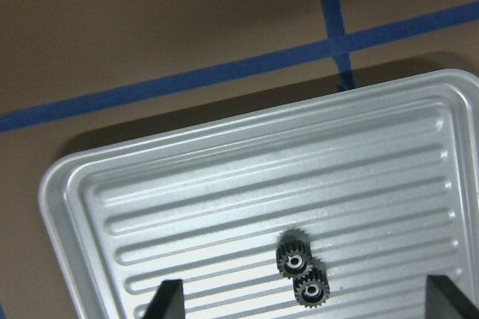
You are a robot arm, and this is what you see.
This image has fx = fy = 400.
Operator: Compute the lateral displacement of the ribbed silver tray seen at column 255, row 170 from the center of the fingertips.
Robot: 2.3 centimeters left
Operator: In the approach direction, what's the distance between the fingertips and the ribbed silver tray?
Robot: about 7.7 centimeters
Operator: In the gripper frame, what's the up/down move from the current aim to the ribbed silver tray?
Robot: 3.6 centimeters up
